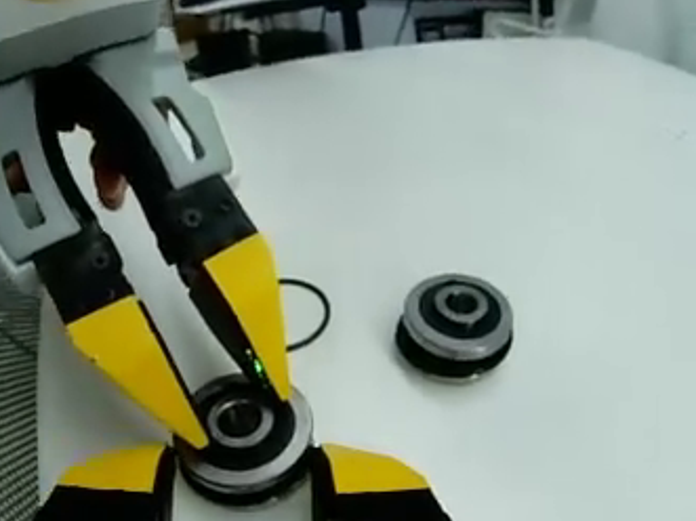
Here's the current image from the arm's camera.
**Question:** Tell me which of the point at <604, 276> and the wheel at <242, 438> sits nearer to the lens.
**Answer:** wheel at <242, 438>

